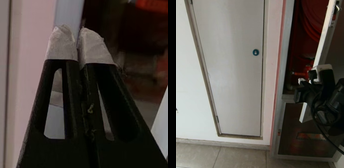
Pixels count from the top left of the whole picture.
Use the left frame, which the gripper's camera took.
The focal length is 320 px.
- What is the distance between the camera and the spot at column 110, row 12? Report lengths in centimetres. Leave out the unit.
= 53.8
- Quick one: how much further out is the spot at column 17, row 143 than the spot at column 15, row 41? Report lengths in centimetres. Leave out the unit.
= 16.3
- Compute the depth of the spot at column 7, row 89 in camera coordinates. Report lengths in centimetres. Leave out the unit.
= 82.6
- What is the distance between the camera and the spot at column 7, row 108? Report lengths in centimetres. Leave out the unit.
= 86.3
- Please report the distance between the lens and the spot at column 163, row 123. Report lengths in centimetres. Leave out the unit.
= 21.0
- Is the spot at column 60, row 6 less than 22 cm from the camera?
= No
